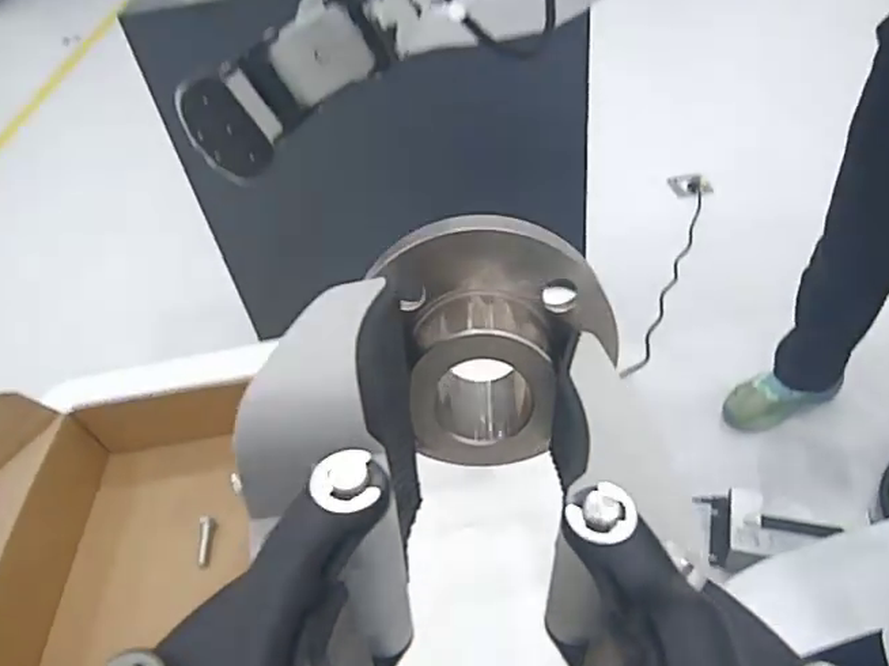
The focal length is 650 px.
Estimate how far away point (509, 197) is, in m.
1.286
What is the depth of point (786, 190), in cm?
208.9
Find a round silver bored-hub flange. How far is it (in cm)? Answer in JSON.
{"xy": [504, 296], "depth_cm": 13.1}
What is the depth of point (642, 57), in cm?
300.4
